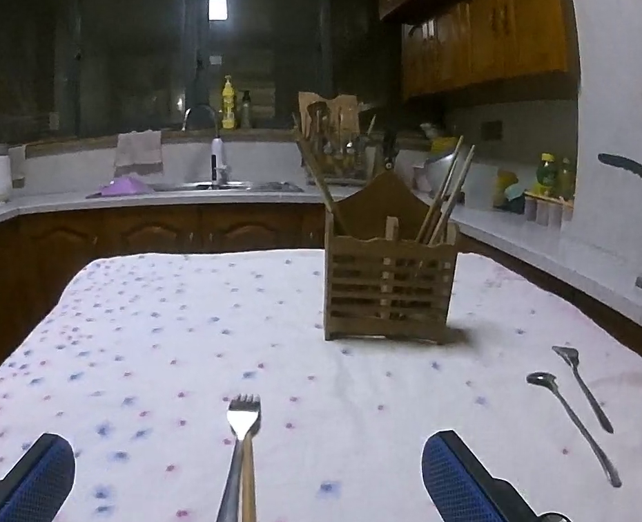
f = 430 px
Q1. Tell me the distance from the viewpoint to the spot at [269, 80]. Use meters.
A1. 2.03 metres

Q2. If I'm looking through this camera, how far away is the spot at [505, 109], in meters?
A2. 1.69 metres

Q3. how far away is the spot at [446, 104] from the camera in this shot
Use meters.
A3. 2.19 metres

